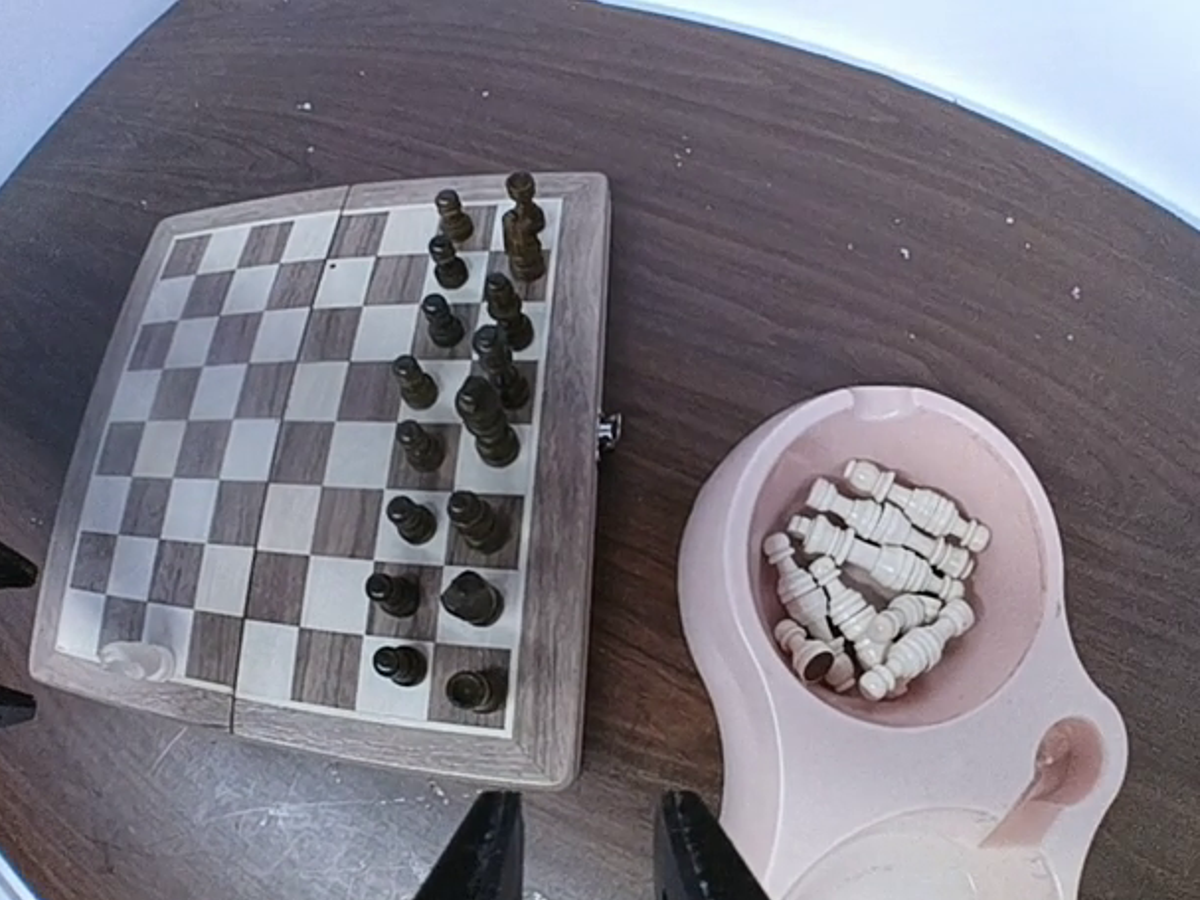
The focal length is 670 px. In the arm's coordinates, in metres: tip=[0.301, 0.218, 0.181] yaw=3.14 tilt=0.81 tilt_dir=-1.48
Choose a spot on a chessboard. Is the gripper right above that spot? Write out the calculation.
Chessboard: at (222, 529)
Where the gripper would land: (630, 766)
Gap right in the image ~ -0.177 m
Gap up in the image ~ 0.097 m
Image right, in the arm's axes = (cos(yaw), sin(yaw)) = (cos(3.14), sin(3.14)) = (-1.000, 0.002)
Image up, in the arm's axes = (-sin(yaw), cos(yaw)) = (-0.002, -1.000)
Move = gap right * image right + gap up * image up = -0.177 * (-1.000, 0.002) + 0.097 * (-0.002, -1.000) = (0.177, -0.097) m
Target = tip + move = (0.301, 0.218) + (0.177, -0.097) = (0.478, 0.121) m
Length of the move = sqrt(0.177**2 + (-0.097)**2) = 0.202 m
Lined up (within 0.02 m)? 0.202 >= 0.02, so no
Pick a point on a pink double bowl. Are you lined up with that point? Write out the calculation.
Pink double bowl: at (926, 817)
Where the gripper would land: (630, 766)
Gap right in the image ~ 0.106 m
Gap up in the image ~ -0.026 m
Image right, in the arm's axes = (cos(yaw), sin(yaw)) = (cos(3.14), sin(3.14)) = (-1.000, 0.002)
Image up, in the arm's axes = (-sin(yaw), cos(yaw)) = (-0.002, -1.000)
Move = gap right * image right + gap up * image up = 0.106 * (-1.000, 0.002) + (-0.026) * (-0.002, -1.000) = (-0.106, 0.026) m
Target = tip + move = (0.301, 0.218) + (-0.106, 0.026) = (0.195, 0.244) m
Length of the move = sqrt((-0.106)**2 + 0.026**2) = 0.109 m
Lined up (within 0.02 m)? 0.109 >= 0.02, so no
